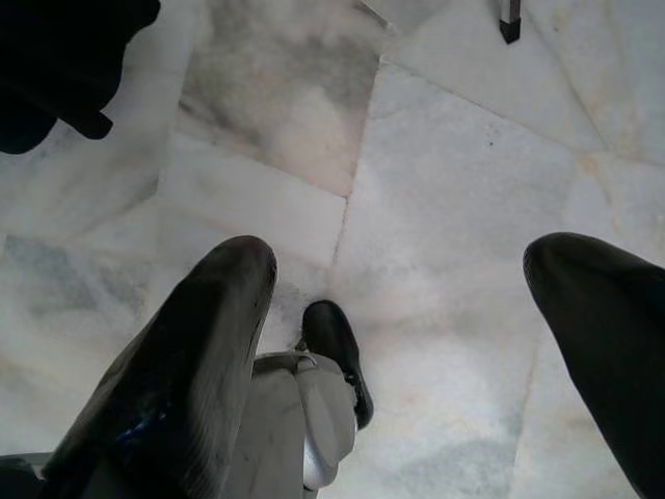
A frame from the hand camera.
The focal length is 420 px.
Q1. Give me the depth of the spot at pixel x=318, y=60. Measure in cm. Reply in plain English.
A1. By my estimate, the spot at pixel x=318, y=60 is 66.0 centimeters from the camera.

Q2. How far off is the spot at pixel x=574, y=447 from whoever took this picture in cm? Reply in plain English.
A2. By my estimate, the spot at pixel x=574, y=447 is 62.5 centimeters from the camera.

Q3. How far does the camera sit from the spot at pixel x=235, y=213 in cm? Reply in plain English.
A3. In this image, the depth of the spot at pixel x=235, y=213 is roughly 65.9 centimeters.

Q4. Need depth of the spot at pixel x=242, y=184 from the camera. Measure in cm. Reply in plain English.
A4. The spot at pixel x=242, y=184 has a depth from the camera of 66.0 centimeters.

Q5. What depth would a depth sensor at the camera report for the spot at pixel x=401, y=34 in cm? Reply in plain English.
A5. The spot at pixel x=401, y=34 lies at roughly 65.2 centimeters from the camera.

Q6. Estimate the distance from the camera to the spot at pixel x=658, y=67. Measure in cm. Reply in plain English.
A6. From the lens, the spot at pixel x=658, y=67 is about 63.0 centimeters away.

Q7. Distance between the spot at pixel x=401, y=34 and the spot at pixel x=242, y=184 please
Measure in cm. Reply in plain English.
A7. The spot at pixel x=401, y=34 and the spot at pixel x=242, y=184 sit about 34.3 centimeters from each other.

